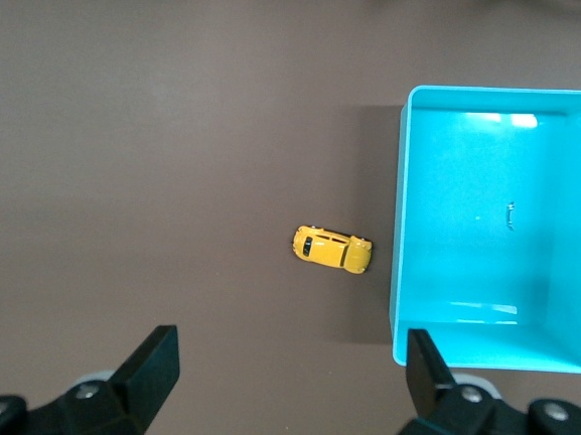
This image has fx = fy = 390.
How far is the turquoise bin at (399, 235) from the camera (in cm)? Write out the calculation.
Real span ≈ 31.3 cm
Opposite edges: (502, 368), (518, 89)
Span in the image = sqrt((518 - 502)^2 + (368 - 89)^2) = 279 px
Distance = focal length * real span / span in the image = 390 * 31.3 / 279 = 43.8 cm
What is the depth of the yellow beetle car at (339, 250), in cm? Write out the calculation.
Real span ≈ 10.6 cm
Opposite edges: (293, 238), (370, 258)
Span in the image = sqrt((370 - 293)^2 + (258 - 238)^2) = 80 px
Distance = focal length * real span / span in the image = 390 * 10.6 / 80 = 51.7 cm
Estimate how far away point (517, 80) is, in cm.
50.9
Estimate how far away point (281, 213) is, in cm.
54.0
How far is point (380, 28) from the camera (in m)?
0.508
